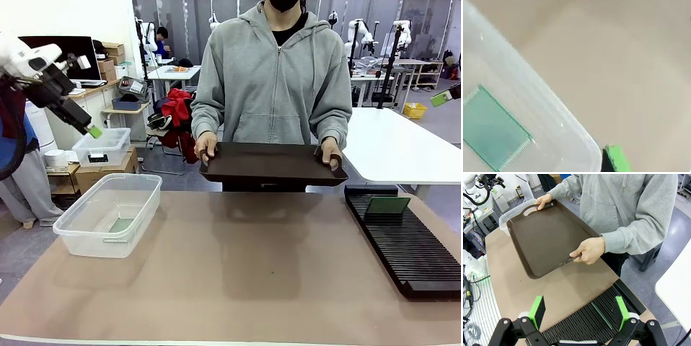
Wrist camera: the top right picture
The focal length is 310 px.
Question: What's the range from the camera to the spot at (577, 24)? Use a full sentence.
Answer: Seen from the camera, the spot at (577, 24) lies at a depth of 0.534 metres.

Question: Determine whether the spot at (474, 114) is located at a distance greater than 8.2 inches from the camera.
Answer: yes

